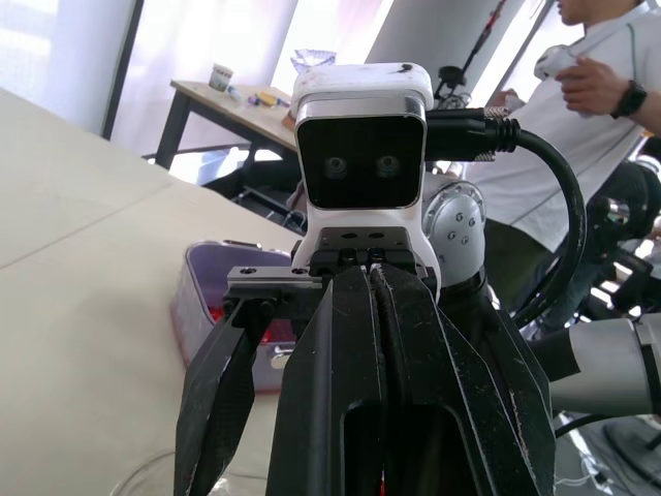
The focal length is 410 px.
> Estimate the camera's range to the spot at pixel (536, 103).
97.8 cm
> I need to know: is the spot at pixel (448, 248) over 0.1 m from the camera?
Yes
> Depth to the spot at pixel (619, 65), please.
92.2 cm
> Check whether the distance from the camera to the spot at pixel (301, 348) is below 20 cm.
Yes
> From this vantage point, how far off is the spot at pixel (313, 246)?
16.5 cm
